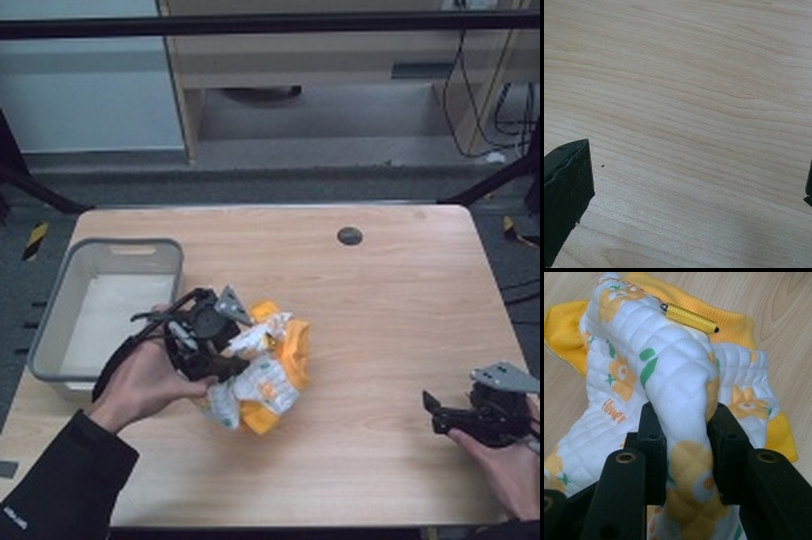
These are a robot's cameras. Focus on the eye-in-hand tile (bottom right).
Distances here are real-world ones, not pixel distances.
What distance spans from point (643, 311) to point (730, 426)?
0.056m

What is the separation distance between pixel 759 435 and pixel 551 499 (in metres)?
0.102

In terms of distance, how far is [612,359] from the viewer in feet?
0.459

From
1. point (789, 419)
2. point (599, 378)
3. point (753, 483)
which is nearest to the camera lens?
point (753, 483)

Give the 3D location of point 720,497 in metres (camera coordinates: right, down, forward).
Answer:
(0.014, 0.031, 0.083)

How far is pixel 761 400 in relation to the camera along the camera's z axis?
6.25 inches

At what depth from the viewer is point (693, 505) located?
80mm

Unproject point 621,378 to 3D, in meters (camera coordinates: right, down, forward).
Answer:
(-0.032, -0.015, 0.135)

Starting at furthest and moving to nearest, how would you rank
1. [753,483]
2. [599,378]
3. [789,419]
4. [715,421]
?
1. [789,419]
2. [599,378]
3. [715,421]
4. [753,483]

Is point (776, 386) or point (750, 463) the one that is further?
point (776, 386)

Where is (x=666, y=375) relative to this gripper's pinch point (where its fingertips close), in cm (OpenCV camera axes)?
(-0.4, -1.9, -2.6)

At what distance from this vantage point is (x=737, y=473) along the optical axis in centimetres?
8.1

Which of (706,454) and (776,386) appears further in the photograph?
(776,386)

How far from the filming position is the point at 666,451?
0.082 meters

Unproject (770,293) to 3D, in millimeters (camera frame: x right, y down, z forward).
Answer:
(105, -128, 285)

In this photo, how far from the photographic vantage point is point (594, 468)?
10.3 centimetres

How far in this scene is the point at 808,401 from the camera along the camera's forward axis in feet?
0.859

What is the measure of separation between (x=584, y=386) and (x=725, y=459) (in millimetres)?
220

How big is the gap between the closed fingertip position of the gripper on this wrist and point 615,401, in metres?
0.046

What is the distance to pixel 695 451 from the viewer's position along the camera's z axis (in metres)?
0.081

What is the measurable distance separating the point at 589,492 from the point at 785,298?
0.300m

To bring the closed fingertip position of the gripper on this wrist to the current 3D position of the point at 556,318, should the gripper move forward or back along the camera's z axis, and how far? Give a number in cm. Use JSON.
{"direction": "forward", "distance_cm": 5.7}

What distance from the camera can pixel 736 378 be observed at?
15.2 centimetres

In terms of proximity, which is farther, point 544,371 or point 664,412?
point 544,371

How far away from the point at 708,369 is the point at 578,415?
0.205m

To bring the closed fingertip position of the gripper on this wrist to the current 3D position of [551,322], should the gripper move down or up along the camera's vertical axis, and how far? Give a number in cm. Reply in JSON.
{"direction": "up", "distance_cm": 6.8}

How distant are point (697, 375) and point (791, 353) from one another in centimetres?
22.2
